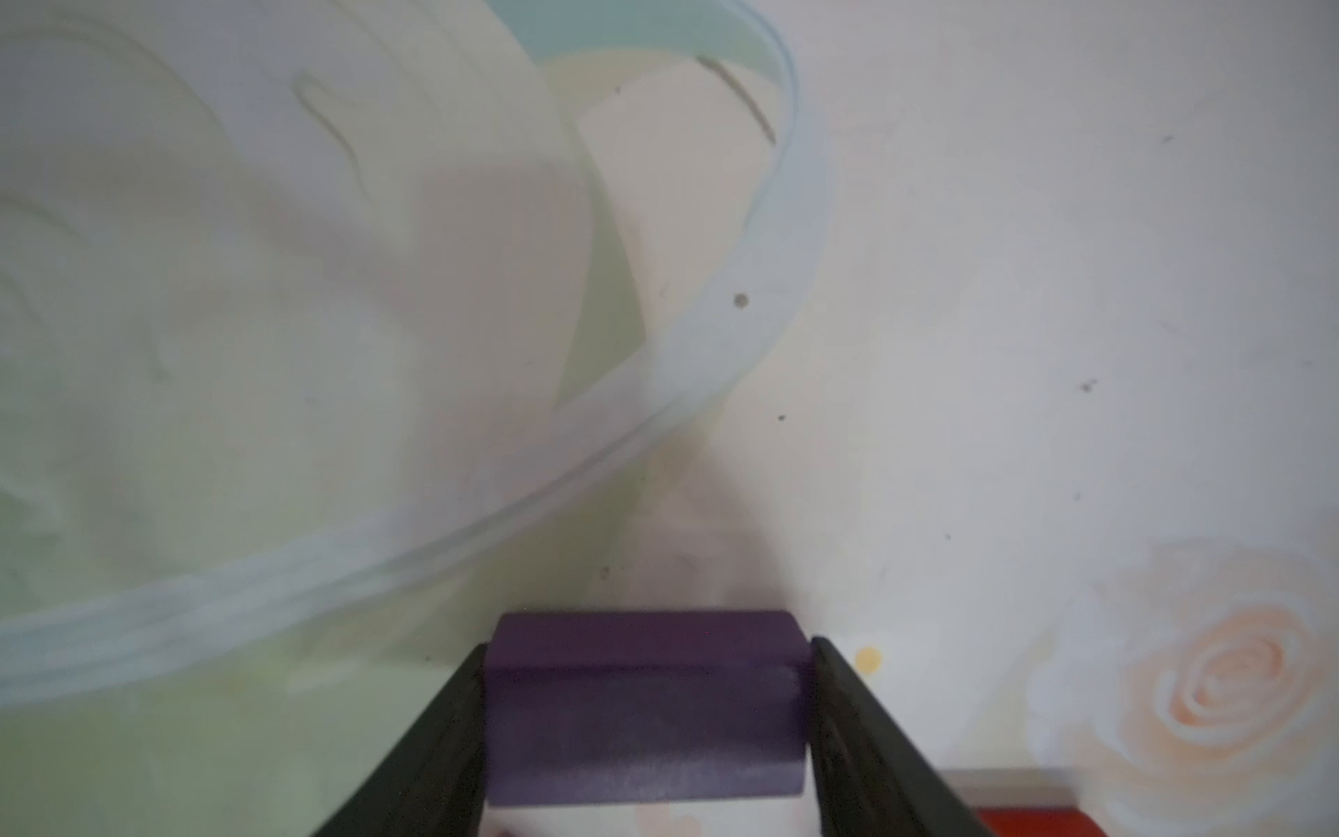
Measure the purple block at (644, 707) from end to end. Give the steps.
Real span ≈ 5.8 cm
Edge pixels: (485, 710), (811, 704)
Apparent span = √((811 − 485)² + (710 − 704)²) = 326 px
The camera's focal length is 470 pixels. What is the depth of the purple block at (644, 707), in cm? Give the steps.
Distance = focal length × real span ÷ apparent span = 470 × 5.8 ÷ 326 = 8.4 cm
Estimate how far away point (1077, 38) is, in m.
0.085
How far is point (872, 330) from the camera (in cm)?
9.2
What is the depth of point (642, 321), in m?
0.090
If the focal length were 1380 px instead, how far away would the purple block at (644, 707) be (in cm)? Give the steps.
Distance = focal length × real span ÷ apparent span = 1380 × 5.8 ÷ 326 = 24.6 cm
